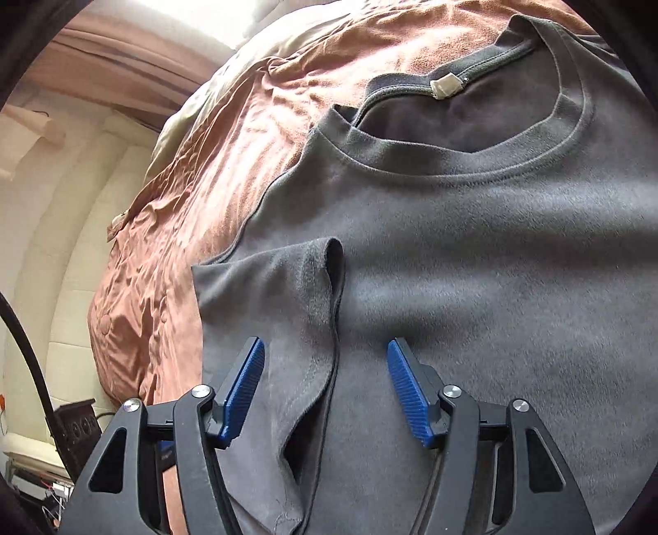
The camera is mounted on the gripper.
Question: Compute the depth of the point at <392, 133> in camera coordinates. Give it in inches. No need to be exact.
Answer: 5 inches

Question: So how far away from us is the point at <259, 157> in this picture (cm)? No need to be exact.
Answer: 29 centimetres

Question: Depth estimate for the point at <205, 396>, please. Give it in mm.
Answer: 74 millimetres

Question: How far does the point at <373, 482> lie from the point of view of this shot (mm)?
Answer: 92 millimetres

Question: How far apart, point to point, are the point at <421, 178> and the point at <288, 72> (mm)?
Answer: 381 millimetres

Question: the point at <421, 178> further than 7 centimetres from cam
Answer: Yes

